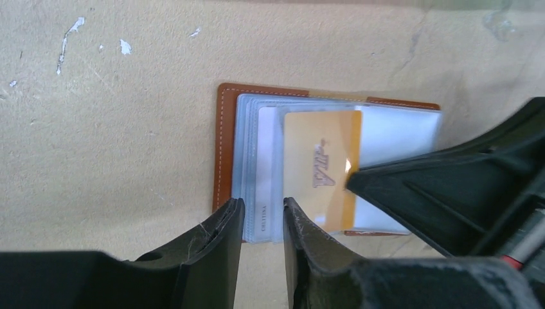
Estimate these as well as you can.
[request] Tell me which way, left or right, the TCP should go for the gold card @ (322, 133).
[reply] right
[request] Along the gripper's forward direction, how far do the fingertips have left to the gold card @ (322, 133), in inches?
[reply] 1.9
